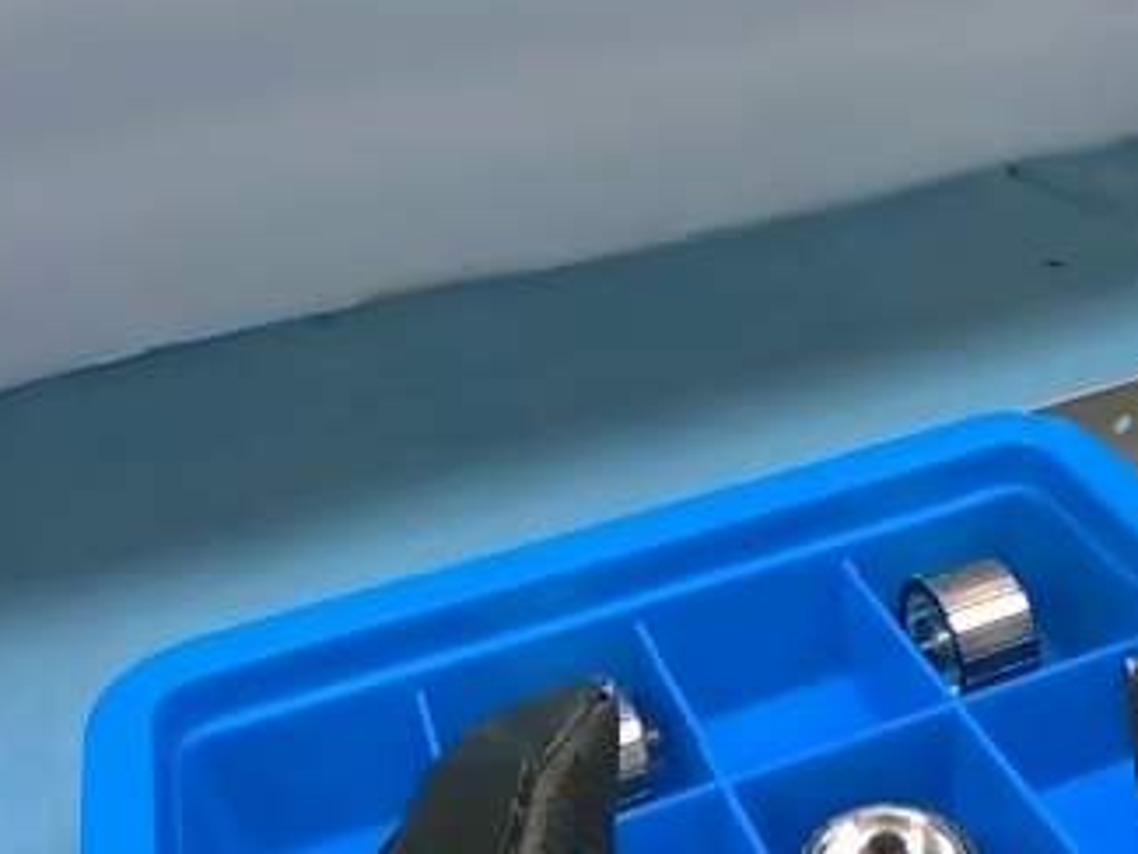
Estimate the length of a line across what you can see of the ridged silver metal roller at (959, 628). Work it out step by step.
Real size ≈ 2.9 cm
Endpoints: (914, 643), (1027, 606)
Size in pixels = sqrt((1027 - 914)^2 + (643 - 606)^2) = 119 px
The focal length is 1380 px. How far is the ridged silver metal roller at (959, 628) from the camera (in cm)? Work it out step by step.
Depth = focal length * real size / size in pixels = 1380 * 2.9 / 119 = 33.6 cm
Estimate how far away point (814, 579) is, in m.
0.340
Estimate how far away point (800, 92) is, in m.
0.619
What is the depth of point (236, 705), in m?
0.310
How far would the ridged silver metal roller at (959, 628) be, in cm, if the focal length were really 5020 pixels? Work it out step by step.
Depth = focal length * real size / size in pixels = 5020 * 2.9 / 119 = 122.3 cm
